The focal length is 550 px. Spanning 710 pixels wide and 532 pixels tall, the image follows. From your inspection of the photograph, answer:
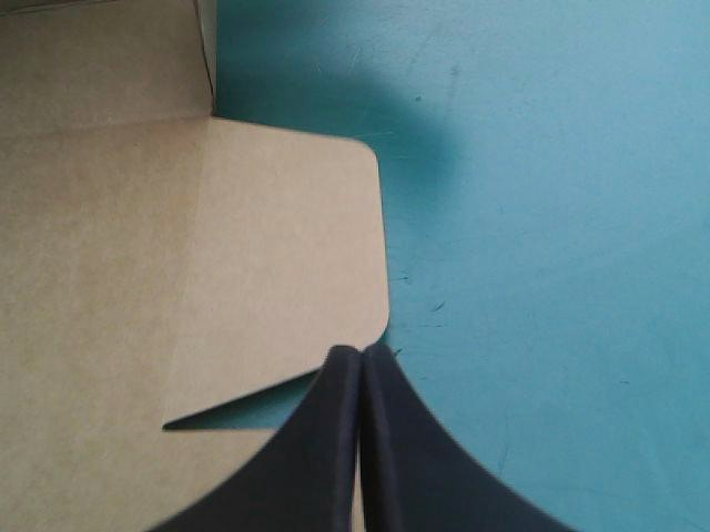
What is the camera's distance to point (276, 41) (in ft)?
1.28

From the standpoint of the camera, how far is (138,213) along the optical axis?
29.4 centimetres

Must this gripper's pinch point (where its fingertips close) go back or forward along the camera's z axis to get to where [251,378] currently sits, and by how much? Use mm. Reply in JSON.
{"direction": "forward", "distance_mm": 121}

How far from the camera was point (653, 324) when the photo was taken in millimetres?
261

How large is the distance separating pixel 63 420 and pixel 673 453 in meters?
0.25

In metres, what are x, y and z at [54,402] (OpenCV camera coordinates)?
(-0.127, 0.069, 0.236)

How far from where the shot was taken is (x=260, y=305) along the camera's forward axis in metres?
0.26

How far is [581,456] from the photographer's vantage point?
0.23 m

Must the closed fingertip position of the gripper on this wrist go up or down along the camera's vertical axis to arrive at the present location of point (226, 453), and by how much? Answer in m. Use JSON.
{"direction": "down", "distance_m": 0.055}

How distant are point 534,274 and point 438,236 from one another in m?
0.05

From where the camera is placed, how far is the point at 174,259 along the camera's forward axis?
278 mm

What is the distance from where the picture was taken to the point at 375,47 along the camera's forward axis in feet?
1.27

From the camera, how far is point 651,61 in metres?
0.37

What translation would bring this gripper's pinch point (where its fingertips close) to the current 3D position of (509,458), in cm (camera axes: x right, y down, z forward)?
(6.3, 5.8, 10.5)

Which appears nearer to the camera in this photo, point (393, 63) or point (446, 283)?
point (446, 283)

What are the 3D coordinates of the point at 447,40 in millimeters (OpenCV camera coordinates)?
(66, -142, 390)

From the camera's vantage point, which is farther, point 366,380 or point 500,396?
point 500,396

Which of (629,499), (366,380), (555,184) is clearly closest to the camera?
(366,380)

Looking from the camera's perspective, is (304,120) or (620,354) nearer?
(620,354)

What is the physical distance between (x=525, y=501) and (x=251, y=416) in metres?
0.19

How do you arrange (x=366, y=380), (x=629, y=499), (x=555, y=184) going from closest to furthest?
(x=366, y=380), (x=629, y=499), (x=555, y=184)

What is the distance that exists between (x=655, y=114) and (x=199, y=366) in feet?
1.00

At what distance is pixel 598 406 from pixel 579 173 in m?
0.14

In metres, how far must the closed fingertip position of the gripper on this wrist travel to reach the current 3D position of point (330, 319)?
0.14

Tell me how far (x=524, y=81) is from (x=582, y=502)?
0.25 m

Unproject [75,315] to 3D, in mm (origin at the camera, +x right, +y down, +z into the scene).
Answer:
(-130, 35, 259)

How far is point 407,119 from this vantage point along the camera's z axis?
1.129 feet
